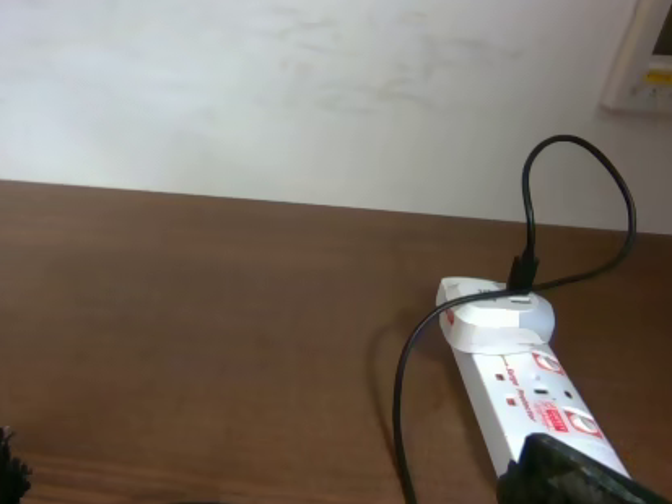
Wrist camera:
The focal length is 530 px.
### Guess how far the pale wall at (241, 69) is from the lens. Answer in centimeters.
55.5 centimetres

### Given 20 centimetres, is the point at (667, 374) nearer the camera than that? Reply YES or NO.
NO

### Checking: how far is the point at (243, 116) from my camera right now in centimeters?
57.8 centimetres

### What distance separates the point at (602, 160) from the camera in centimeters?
62.7 centimetres

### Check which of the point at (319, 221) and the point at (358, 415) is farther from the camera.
The point at (319, 221)

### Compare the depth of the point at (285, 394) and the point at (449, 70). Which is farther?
The point at (449, 70)

